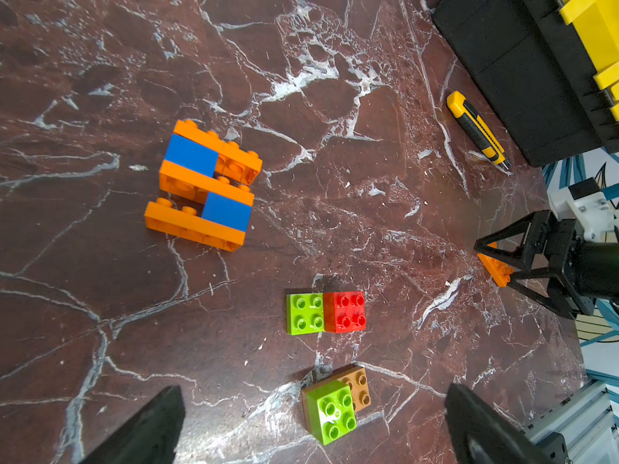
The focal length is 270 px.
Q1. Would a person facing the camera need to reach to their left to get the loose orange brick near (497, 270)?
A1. yes

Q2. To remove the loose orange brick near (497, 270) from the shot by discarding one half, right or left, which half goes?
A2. right

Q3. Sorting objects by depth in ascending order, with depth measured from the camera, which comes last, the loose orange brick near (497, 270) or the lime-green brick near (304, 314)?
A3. the loose orange brick

